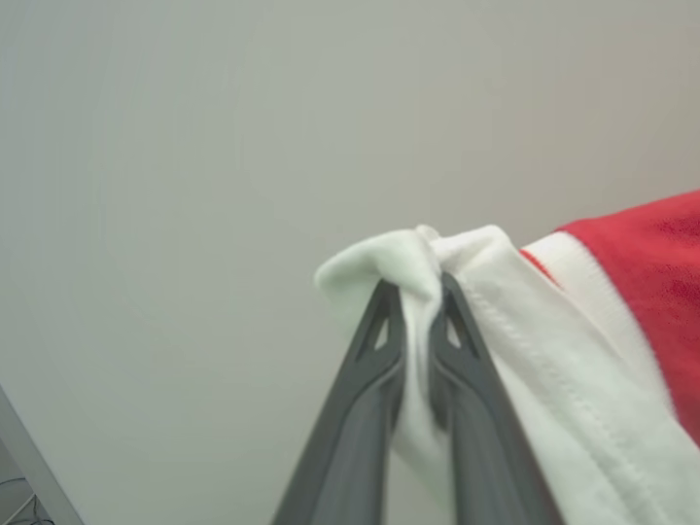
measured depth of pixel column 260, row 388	17 in
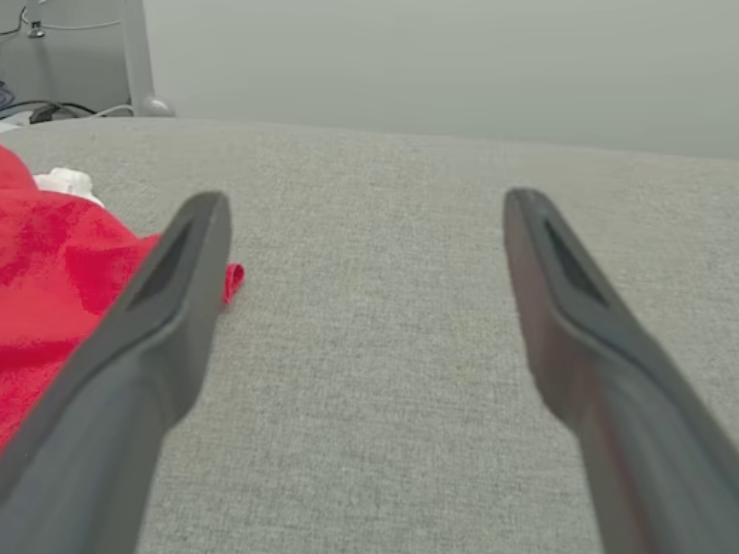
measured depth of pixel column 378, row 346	12 in
